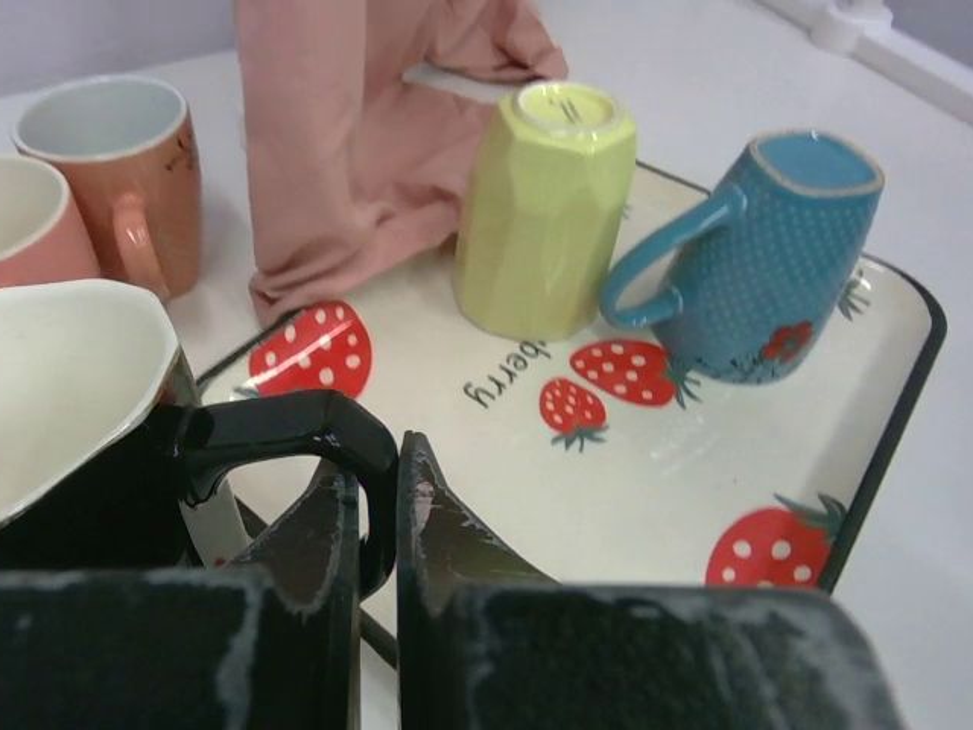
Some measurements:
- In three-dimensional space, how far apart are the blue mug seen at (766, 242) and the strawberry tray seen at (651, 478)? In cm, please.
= 11
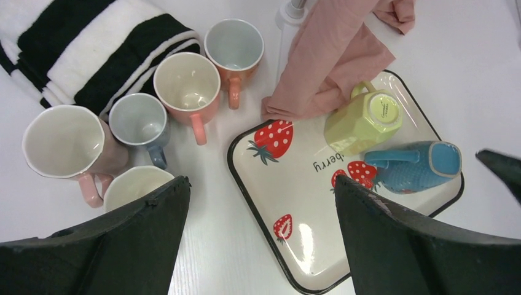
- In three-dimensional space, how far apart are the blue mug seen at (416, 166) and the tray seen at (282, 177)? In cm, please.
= 19
